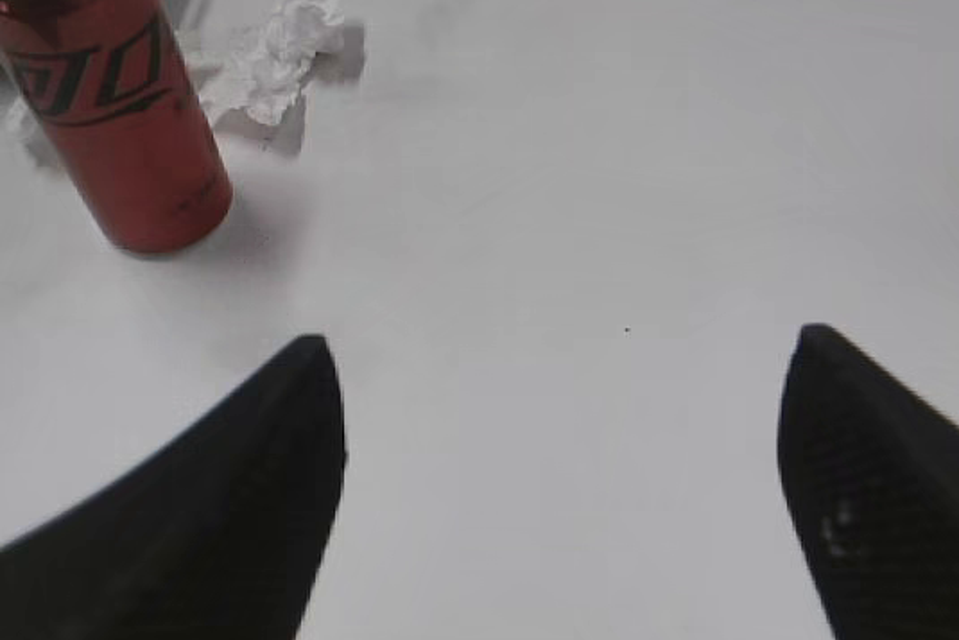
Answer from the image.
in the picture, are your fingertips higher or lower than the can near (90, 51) lower
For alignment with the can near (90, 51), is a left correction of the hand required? yes
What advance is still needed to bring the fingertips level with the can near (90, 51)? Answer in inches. 7.6
